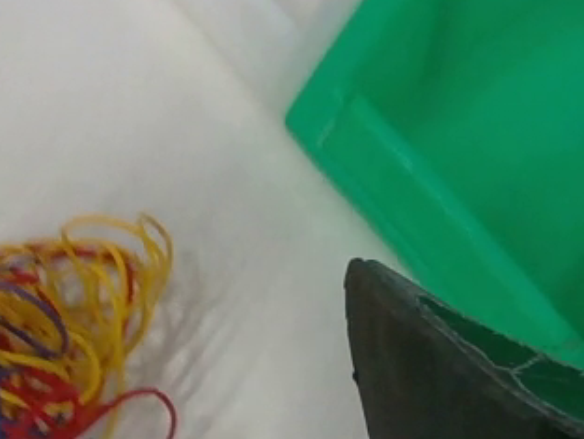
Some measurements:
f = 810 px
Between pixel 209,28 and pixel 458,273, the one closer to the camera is pixel 458,273.
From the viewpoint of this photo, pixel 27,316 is 9.8 inches away.
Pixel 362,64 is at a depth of 9.7 inches.
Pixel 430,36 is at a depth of 10.3 inches.
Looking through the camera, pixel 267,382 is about 10.8 inches away.
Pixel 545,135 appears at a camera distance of 11.5 inches.
